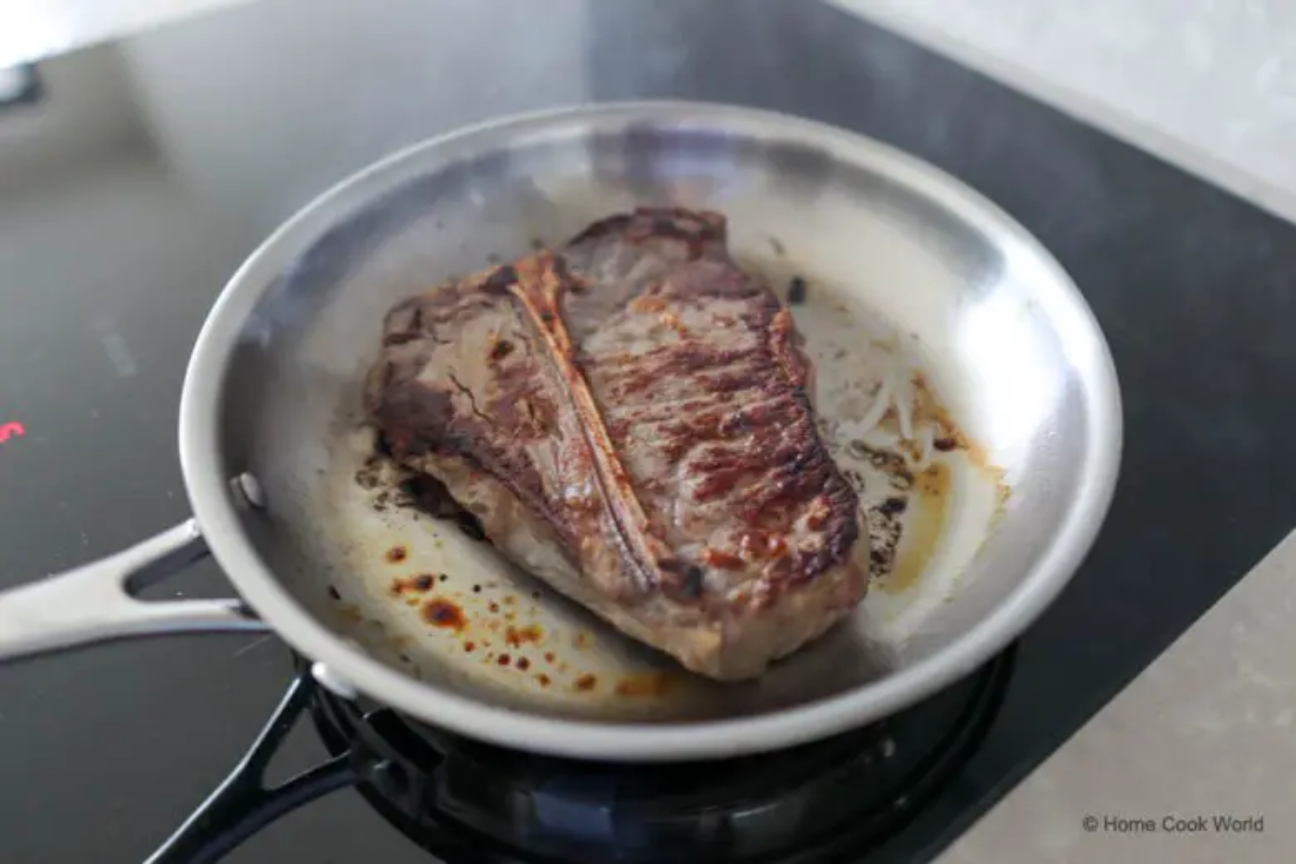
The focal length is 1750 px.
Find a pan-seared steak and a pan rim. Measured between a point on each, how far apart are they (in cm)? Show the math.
Pan-seared steak: pixel (632, 439), depth ≈ 53.9 cm
Pan rim: pixel (612, 731), depth ≈ 44.9 cm
Offset in the image plane ≈ 7.5 cm
Depth offset = 53.9 - 44.9 = 9.0 cm
Distance = √(offset in the image plane² + depth offset²) = √(7.5² + 9.0²) = 11.7 cm
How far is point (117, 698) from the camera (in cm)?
51.5
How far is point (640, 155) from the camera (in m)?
0.671
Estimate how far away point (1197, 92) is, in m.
0.740
